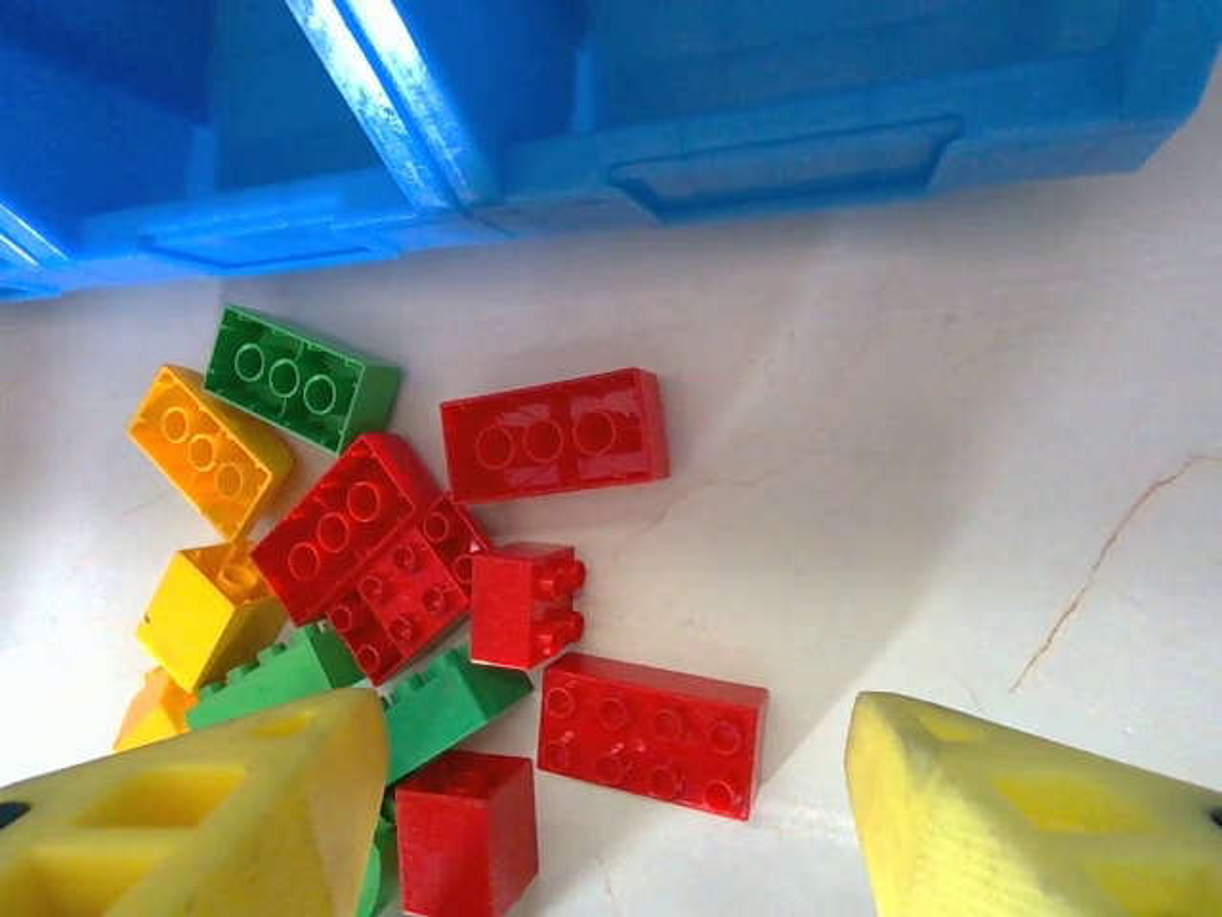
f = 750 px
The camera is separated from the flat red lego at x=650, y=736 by 209 mm.
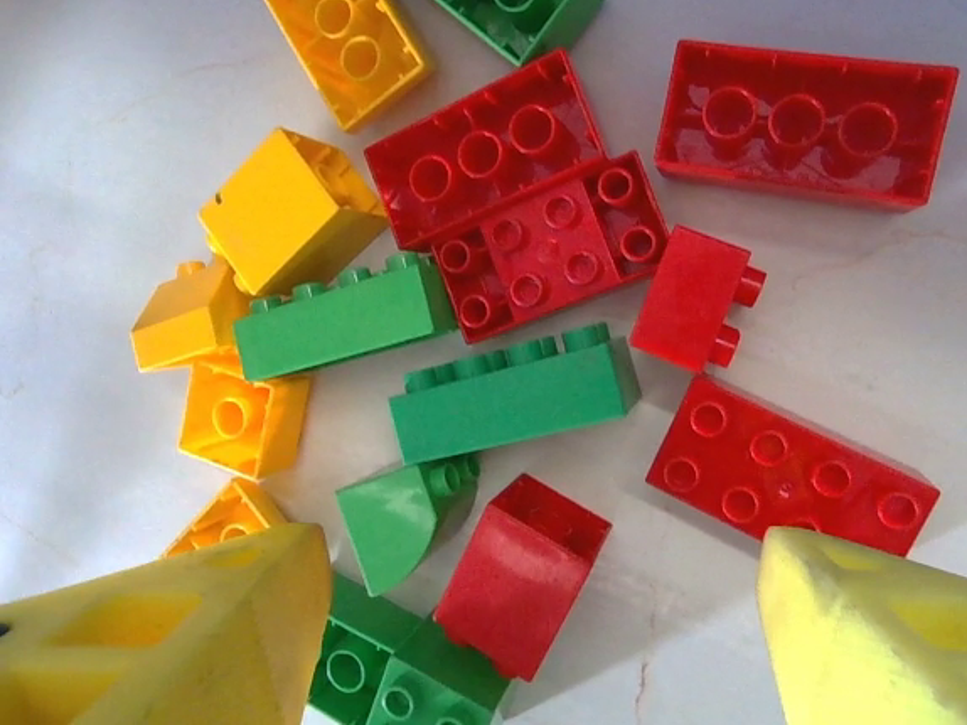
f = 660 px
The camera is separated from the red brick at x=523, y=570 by 172 mm.
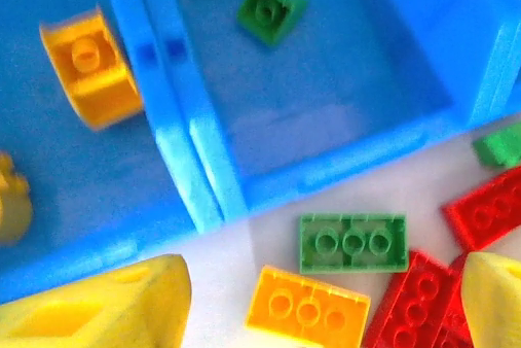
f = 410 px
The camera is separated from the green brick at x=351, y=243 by 237 mm.
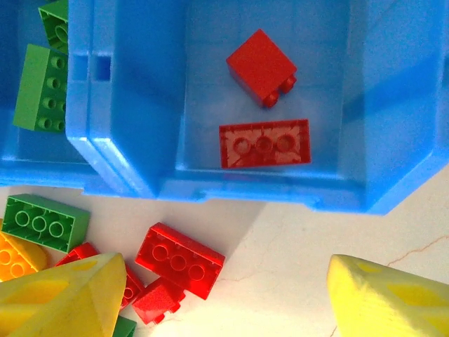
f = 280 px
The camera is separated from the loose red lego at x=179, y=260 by 214 mm.
